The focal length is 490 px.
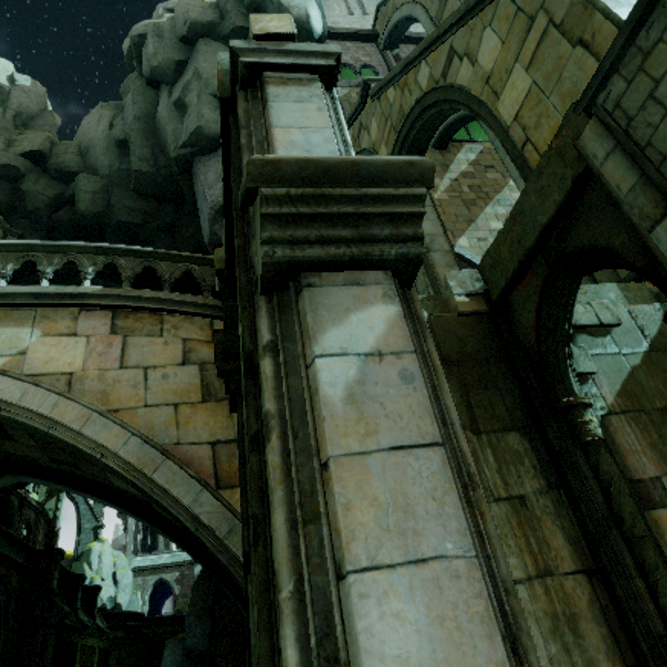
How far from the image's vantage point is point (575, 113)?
18.4 feet

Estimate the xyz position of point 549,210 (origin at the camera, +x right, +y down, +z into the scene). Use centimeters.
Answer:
(274, -159, 625)

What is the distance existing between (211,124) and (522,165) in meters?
13.7

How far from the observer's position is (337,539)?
1813mm

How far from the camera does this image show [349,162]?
2.28 metres

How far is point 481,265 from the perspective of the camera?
8.00m

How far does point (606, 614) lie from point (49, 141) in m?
27.9

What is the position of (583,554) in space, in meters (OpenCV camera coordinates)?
(2.91, 2.55, 6.18)

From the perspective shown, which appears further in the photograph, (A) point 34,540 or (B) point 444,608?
(A) point 34,540

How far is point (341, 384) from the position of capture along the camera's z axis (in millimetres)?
2104

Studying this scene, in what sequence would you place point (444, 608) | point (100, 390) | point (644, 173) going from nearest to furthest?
1. point (444, 608)
2. point (644, 173)
3. point (100, 390)

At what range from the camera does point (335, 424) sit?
200 centimetres

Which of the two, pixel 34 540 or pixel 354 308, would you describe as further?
pixel 34 540

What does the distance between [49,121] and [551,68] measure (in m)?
28.9

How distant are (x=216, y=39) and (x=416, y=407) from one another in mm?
21839

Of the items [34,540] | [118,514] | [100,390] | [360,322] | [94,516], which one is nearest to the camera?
[360,322]

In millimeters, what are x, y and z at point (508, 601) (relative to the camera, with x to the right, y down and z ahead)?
(633, 967, 1929)

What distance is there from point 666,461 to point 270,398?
6.92m

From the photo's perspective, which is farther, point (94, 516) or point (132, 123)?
point (94, 516)

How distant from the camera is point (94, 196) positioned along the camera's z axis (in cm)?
2140

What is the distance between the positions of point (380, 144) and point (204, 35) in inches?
469

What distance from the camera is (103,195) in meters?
21.5

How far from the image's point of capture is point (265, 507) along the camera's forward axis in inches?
98.3
